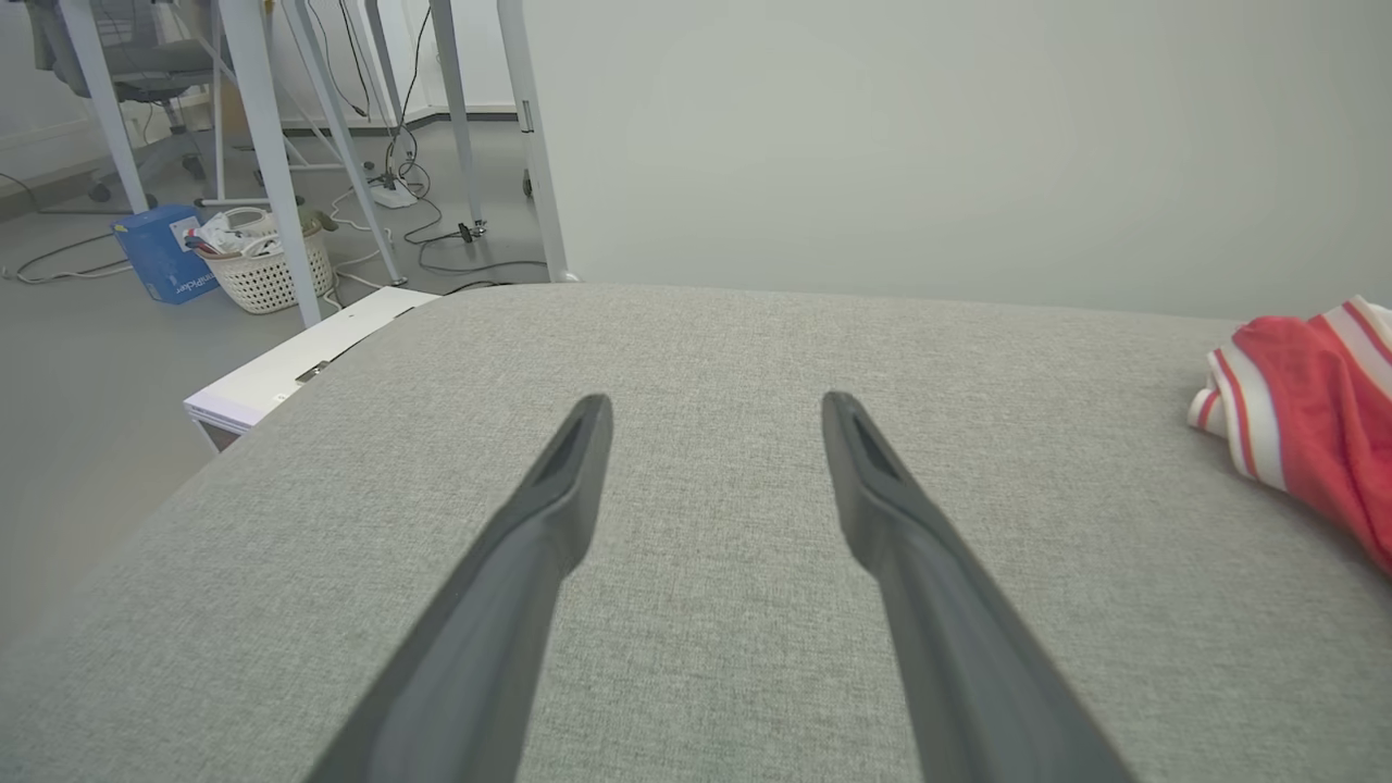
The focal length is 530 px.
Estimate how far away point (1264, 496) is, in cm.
21.8
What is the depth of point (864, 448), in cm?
8.8
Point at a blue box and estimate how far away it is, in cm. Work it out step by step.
Position in the image: (163, 257)
Opposite edges: (151, 209), (183, 303)
Size in pixels = √((183 - 151)² + (303 - 209)²) = 99 px
Physical size ≈ 21.2 cm
Depth = focal length · physical size / size in pixels = 530 · 21.2 / 99 = 113.5 cm
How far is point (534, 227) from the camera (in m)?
1.565
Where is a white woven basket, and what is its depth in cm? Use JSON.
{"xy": [266, 266], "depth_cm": 108.7}
